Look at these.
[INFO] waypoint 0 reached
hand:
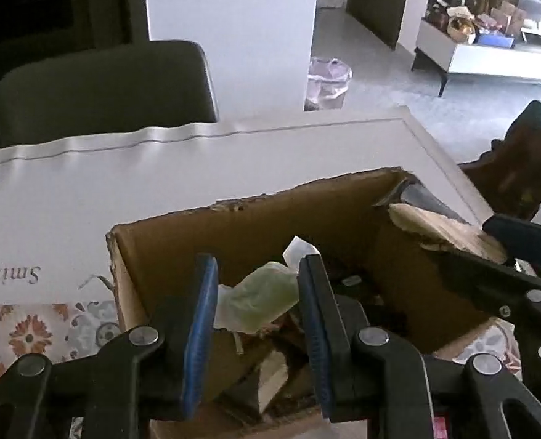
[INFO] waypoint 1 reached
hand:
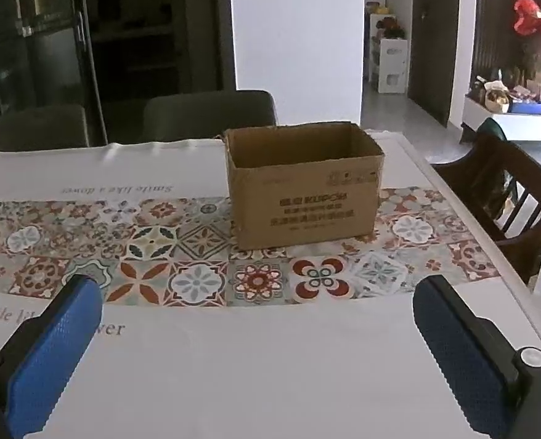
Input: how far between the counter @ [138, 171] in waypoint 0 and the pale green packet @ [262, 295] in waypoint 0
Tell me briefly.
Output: Estimated: 407 mm.
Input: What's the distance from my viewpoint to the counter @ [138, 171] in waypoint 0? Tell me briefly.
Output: Roughly 489 mm from the viewpoint.
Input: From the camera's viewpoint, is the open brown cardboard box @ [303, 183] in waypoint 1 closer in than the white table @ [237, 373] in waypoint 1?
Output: No.
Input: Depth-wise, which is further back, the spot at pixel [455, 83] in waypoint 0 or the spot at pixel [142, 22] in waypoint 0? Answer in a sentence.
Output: The spot at pixel [455, 83] in waypoint 0 is deeper.
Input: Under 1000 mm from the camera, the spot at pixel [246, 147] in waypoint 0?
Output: Yes.
